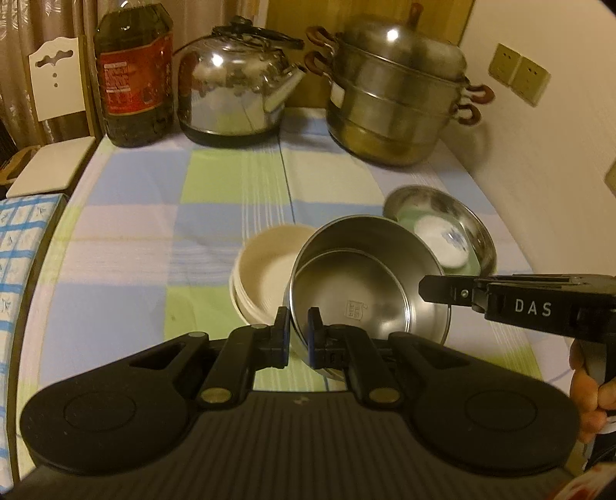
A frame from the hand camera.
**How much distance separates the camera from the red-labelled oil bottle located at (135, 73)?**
37.0 cm

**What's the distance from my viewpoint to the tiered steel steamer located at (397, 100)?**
43.9 cm

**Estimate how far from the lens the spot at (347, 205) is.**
47.0 cm

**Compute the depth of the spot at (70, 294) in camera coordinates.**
28.5 cm

